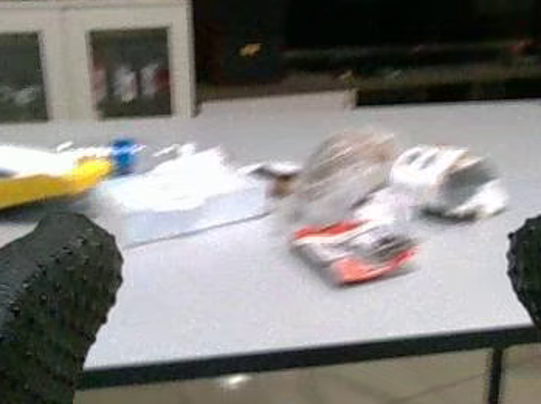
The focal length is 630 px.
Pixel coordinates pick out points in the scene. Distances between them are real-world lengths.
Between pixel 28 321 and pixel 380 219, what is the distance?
0.456 m

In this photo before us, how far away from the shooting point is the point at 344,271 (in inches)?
17.59

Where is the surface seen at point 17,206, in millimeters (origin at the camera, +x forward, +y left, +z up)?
(585, 235, -4)

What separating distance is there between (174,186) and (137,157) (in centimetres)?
12.3

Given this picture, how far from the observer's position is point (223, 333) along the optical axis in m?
0.384

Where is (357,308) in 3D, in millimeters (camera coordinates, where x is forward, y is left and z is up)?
(412, -57, -70)

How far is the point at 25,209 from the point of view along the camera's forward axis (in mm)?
581

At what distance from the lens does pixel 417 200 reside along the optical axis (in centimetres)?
54.9

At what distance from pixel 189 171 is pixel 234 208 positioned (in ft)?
0.243

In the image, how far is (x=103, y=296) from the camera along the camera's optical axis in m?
0.096

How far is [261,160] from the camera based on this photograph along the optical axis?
743 millimetres

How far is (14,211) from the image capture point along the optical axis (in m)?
0.577

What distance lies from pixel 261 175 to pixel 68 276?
1.814 ft

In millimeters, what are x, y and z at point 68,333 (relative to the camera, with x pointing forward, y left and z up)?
(82, 26, -17)

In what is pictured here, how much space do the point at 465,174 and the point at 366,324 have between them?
22.7 cm

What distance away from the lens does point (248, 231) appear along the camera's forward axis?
1.751 ft

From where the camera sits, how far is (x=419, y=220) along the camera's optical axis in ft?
1.792
